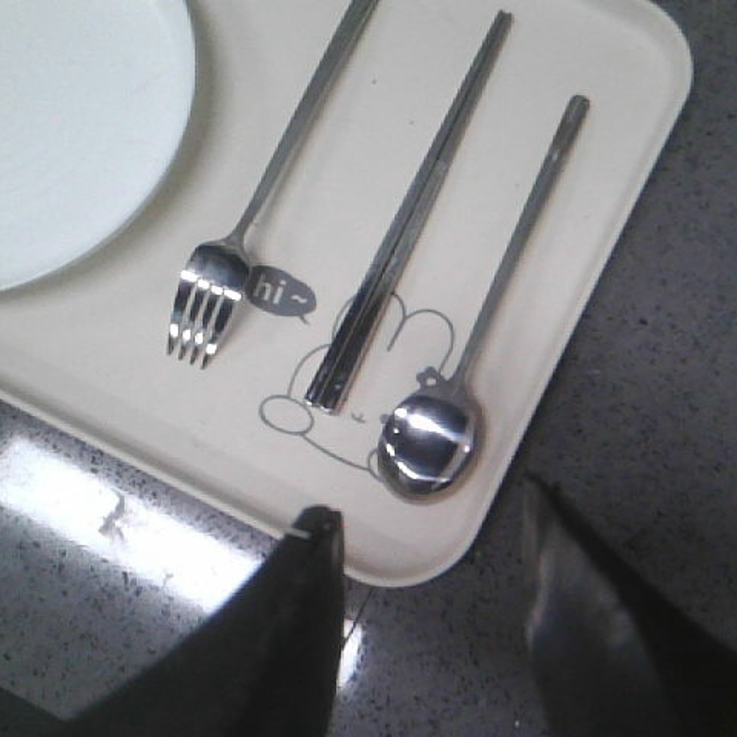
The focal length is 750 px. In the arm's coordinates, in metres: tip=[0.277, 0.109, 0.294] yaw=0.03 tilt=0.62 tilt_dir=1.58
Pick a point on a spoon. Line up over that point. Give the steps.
Spoon: pixel (430, 441)
Going straight down, the gripper lands at: (436, 558)
Error right in the image ≈ -0.001 m
Error up in the image ≈ 0.042 m
Image right, in the arm's axes = (cos(yaw), sin(yaw)) = (cos(0.03), sin(0.03)) = (1.000, 0.030)
Image up, in the arm's axes = (-sin(yaw), cos(yaw)) = (-0.030, 1.000)
Move = error right × image right + error up × image up = -0.001 × (1.000, 0.030) + 0.042 × (-0.030, 1.000) = (-0.002, 0.042) m
New position = tip + move = (0.277, 0.109) + (-0.002, 0.042) = (0.275, 0.151) m
Distance to move = √((-0.002)² + 0.042²) = 0.042 m
Lined up already (within 0.02 m)? 0.042 ≥ 0.02, so no
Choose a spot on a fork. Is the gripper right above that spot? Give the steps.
Fork: pixel (215, 272)
Going straight down, the gripper lands at: (436, 558)
Error right in the image ≈ -0.082 m
Error up in the image ≈ 0.108 m
Image right, in the arm's axes = (cos(yaw), sin(yaw)) = (cos(0.03), sin(0.03)) = (1.000, 0.030)
Image up, in the arm's axes = (-sin(yaw), cos(yaw)) = (-0.030, 1.000)
Move = error right × image right + error up × image up = -0.082 × (1.000, 0.030) + 0.108 × (-0.030, 1.000) = (-0.085, 0.106) m
New position = tip + move = (0.277, 0.109) + (-0.085, 0.106) = (0.192, 0.215) m
Distance to move = √((-0.085)² + 0.106²) = 0.136 m
Lined up (within 0.02 m)? 0.136 ≥ 0.02, so no
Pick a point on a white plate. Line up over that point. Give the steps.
White plate: pixel (65, 99)
Going straight down, the gripper lands at: (436, 558)
Error right in the image ≈ -0.148 m
Error up in the image ≈ 0.187 m
Image right, in the arm's axes = (cos(yaw), sin(yaw)) = (cos(0.03), sin(0.03)) = (1.000, 0.030)
Image up, in the arm's axes = (-sin(yaw), cos(yaw)) = (-0.030, 1.000)
Move = error right × image right + error up × image up = -0.148 × (1.000, 0.030) + 0.187 × (-0.030, 1.000) = (-0.154, 0.183) m
New position = tip + move = (0.277, 0.109) + (-0.154, 0.183) = (0.123, 0.292) m
Distance to move = √((-0.154)² + 0.183²) = 0.239 m
Lined up already (within 0.02 m)? 0.239 ≥ 0.02, so no
